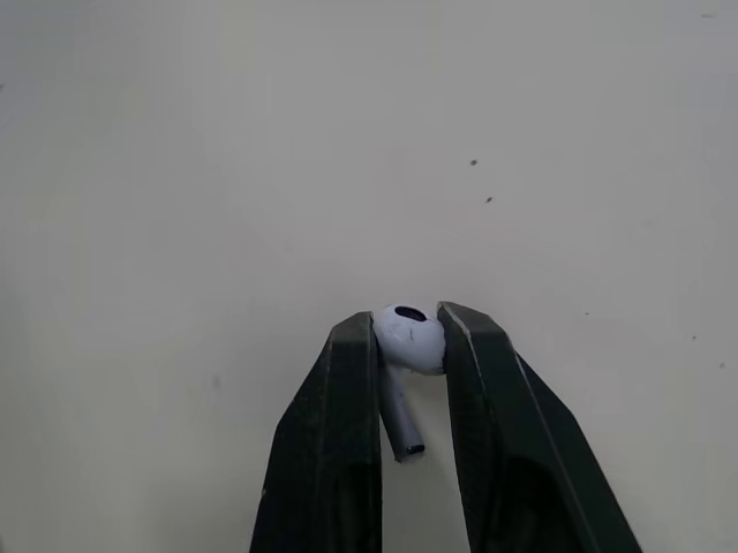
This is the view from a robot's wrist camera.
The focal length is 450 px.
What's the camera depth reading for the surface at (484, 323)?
around 8.4 cm
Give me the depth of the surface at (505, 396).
around 6.7 cm
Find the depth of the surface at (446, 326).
around 9.0 cm
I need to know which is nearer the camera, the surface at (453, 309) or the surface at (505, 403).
the surface at (505, 403)
